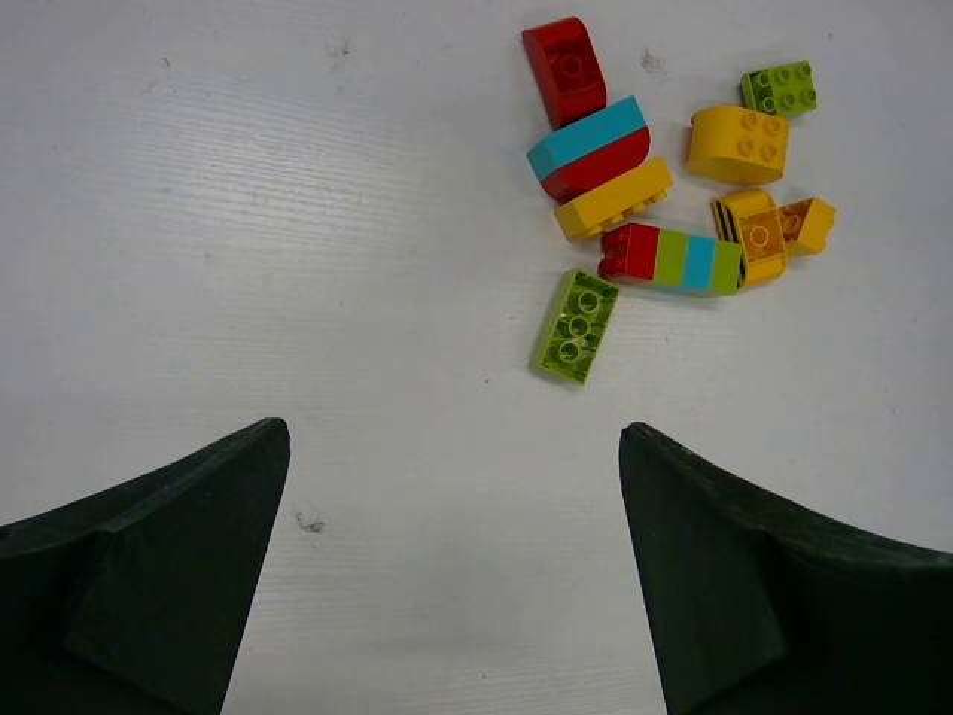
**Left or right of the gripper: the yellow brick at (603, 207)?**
Right, that's it.

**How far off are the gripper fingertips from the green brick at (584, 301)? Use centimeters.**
I'd put it at 22.6cm.

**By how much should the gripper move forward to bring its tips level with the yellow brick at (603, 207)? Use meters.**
0.200m more.

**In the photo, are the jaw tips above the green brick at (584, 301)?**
No.

